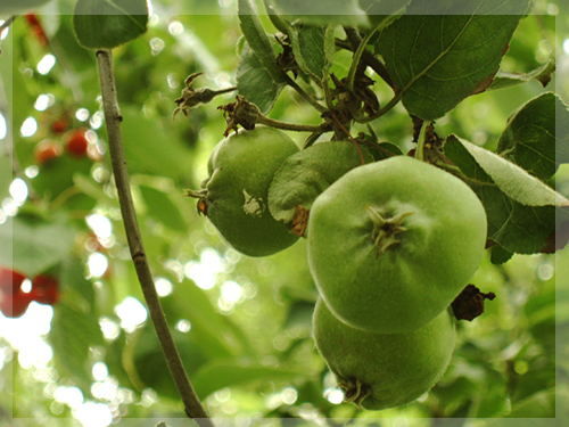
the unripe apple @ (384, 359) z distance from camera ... 0.268 m
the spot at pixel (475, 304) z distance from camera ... 0.280 m
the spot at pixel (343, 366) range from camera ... 0.273 m
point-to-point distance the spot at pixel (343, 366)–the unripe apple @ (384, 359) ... 0.014 m
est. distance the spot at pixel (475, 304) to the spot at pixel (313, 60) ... 0.096 m
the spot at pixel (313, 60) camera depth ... 0.290 m
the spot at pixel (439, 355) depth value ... 0.274 m
